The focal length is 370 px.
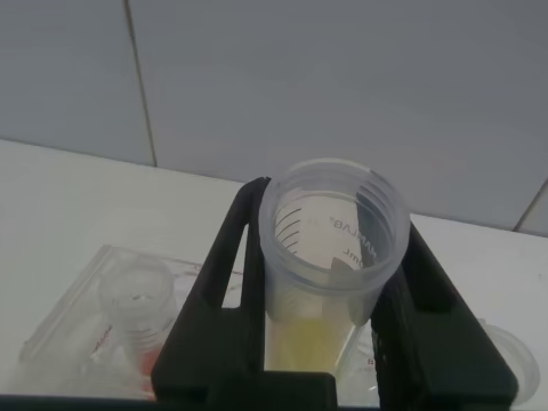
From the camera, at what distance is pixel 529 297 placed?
314 millimetres

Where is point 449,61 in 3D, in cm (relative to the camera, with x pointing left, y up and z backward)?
(-14.2, 11.7, -29.5)

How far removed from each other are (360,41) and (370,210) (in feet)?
0.79

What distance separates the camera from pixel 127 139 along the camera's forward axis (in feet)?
1.36

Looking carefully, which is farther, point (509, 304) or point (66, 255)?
point (66, 255)

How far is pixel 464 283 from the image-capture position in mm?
322

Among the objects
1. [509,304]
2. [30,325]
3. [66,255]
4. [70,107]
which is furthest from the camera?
[70,107]

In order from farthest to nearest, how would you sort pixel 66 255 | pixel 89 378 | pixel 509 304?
pixel 66 255 → pixel 509 304 → pixel 89 378

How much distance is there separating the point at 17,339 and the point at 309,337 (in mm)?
278

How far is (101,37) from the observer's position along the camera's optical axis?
34.8 centimetres

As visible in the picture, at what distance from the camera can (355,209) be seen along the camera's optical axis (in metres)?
0.11

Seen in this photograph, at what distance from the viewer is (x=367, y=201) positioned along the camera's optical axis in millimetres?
106

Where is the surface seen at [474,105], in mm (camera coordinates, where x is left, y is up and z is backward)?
(-172, 85, -312)

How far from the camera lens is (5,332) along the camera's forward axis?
28.2 centimetres

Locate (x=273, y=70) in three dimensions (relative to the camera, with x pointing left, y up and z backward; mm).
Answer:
(0, 121, -332)

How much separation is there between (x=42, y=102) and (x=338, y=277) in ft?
1.45

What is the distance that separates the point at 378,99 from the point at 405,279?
0.897 ft

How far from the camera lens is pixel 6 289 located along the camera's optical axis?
1.024 ft

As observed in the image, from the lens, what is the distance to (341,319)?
90mm

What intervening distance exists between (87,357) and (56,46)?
0.29m

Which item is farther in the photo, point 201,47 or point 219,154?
point 219,154

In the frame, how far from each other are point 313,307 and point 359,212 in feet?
0.11
